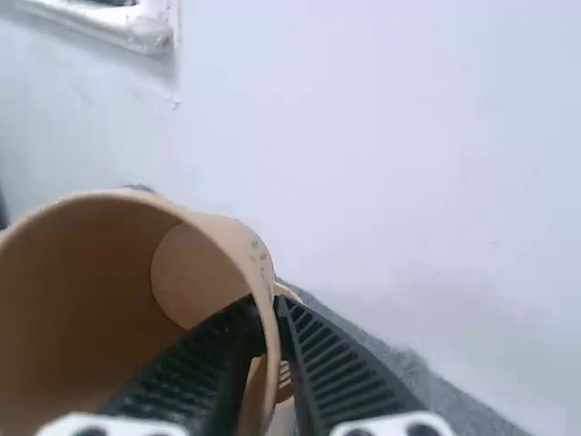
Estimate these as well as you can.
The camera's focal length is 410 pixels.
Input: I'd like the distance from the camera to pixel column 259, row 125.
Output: Approx. 46.0 centimeters.
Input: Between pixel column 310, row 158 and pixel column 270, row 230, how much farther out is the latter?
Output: Approx. 8.2 centimeters.
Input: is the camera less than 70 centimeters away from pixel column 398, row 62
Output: Yes.
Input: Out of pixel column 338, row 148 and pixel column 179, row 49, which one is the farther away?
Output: Pixel column 179, row 49.
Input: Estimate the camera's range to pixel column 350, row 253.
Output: Approx. 46.0 centimeters.
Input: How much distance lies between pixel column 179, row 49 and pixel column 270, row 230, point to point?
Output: Approx. 23.9 centimeters.
